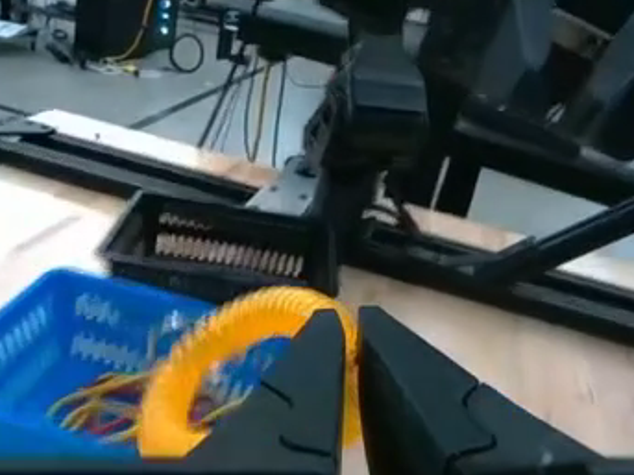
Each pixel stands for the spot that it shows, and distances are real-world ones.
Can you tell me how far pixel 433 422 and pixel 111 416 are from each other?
28.1 cm

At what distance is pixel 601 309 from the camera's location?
51.1 centimetres

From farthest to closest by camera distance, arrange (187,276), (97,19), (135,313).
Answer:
(97,19) → (187,276) → (135,313)

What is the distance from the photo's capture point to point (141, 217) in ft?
1.48

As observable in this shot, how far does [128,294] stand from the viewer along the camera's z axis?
0.33 metres

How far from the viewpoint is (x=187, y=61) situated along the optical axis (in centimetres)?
490.3

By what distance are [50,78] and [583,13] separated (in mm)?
4146

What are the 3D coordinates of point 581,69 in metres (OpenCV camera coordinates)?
(0.091, -0.058, 0.208)

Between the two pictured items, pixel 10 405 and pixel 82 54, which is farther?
pixel 82 54

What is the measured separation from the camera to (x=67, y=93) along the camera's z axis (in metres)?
3.59

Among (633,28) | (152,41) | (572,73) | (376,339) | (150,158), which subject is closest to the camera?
(376,339)

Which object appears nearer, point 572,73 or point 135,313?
point 572,73

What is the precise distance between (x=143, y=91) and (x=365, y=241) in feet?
12.26

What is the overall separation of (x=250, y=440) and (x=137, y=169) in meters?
0.57

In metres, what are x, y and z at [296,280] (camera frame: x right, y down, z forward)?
(-0.017, 0.033, 0.472)

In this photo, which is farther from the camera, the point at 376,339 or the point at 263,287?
the point at 263,287

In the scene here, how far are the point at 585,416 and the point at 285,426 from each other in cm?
39.9

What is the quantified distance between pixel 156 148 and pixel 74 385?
395 millimetres

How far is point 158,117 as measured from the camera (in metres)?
3.50

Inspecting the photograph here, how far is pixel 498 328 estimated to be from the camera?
486 mm

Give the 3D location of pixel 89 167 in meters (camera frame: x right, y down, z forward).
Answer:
(-0.223, -0.069, 0.575)

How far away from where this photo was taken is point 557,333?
49.5cm

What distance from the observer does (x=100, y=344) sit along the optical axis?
343 mm
